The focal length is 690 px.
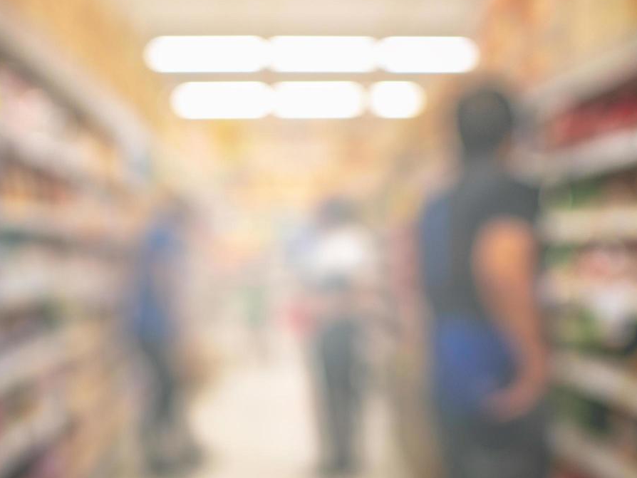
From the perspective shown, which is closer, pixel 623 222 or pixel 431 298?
pixel 431 298

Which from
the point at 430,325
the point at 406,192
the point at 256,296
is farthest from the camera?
the point at 256,296

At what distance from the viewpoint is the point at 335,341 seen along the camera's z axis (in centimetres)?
391

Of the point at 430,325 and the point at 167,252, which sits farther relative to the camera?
the point at 167,252

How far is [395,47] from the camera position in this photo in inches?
309

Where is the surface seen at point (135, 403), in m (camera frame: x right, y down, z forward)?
(-1.41, 1.27, 5.14)

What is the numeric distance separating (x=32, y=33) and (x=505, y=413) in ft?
7.19

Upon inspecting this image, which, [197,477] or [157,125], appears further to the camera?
[157,125]

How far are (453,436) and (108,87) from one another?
3.32m

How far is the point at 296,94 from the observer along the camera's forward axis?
9573 mm

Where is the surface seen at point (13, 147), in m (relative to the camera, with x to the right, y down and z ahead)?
(-1.15, -0.34, 2.53)

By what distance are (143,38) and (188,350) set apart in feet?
11.0

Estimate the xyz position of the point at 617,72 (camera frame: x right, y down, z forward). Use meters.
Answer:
(1.05, -0.58, 2.54)

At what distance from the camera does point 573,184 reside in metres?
3.09

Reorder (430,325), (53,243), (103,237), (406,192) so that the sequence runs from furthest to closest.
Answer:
1. (406,192)
2. (103,237)
3. (53,243)
4. (430,325)

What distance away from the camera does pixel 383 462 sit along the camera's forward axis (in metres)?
4.39

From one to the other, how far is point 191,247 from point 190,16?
3.22 meters

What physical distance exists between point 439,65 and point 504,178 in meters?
7.16

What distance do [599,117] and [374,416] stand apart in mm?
3769

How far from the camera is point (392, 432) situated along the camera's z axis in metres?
4.56

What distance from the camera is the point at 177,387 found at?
157 inches

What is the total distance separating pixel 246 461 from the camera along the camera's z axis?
14.1 ft

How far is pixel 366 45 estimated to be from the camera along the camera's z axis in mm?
7732
